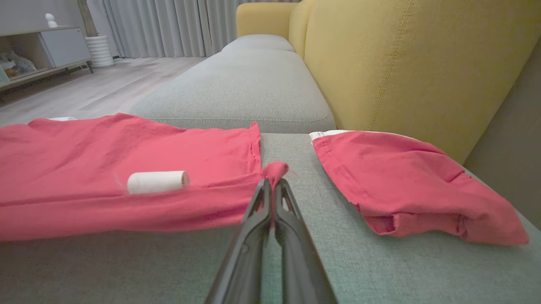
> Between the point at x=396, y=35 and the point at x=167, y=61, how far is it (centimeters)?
328.8
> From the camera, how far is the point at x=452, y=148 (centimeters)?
47.8
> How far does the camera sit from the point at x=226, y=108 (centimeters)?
49.8
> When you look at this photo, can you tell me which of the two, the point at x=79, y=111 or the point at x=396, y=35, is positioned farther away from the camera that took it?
point at x=79, y=111
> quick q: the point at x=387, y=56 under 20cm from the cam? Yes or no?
no
